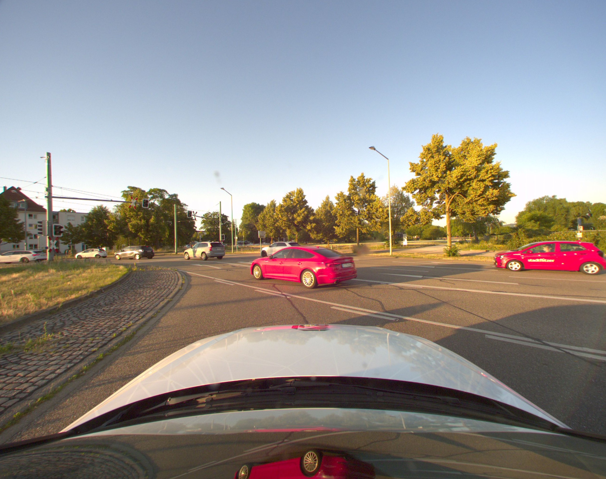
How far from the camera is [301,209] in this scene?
111ft

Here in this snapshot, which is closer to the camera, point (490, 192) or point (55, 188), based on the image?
point (490, 192)

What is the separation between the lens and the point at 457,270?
445 inches

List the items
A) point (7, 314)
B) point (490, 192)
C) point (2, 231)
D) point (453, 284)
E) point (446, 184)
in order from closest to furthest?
point (7, 314)
point (453, 284)
point (490, 192)
point (446, 184)
point (2, 231)

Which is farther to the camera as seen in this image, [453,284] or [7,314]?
[453,284]

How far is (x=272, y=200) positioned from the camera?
46.3m

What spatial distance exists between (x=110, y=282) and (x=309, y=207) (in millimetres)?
27422

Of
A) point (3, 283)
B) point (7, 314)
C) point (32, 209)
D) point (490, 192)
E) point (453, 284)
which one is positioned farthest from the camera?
point (32, 209)

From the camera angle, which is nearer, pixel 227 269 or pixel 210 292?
pixel 210 292

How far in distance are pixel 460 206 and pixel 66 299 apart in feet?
73.6

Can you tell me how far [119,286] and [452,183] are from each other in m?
19.9

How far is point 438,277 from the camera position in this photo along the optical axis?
9209mm

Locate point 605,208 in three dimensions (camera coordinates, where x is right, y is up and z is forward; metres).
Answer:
(88.28, 8.67, 67.02)

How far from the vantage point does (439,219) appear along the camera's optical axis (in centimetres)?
2081

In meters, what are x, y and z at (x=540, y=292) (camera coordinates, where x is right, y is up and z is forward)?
(6.67, -1.53, 6.47)

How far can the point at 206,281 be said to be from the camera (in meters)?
8.99

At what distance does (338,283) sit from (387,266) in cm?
780

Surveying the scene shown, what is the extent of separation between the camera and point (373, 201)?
25345 mm

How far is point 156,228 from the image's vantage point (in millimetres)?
41289

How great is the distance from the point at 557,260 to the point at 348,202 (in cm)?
1926

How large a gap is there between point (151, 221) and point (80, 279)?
35192 mm

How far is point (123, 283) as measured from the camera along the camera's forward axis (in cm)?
851

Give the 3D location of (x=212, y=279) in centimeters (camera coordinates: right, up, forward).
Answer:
(-400, -171, 960)
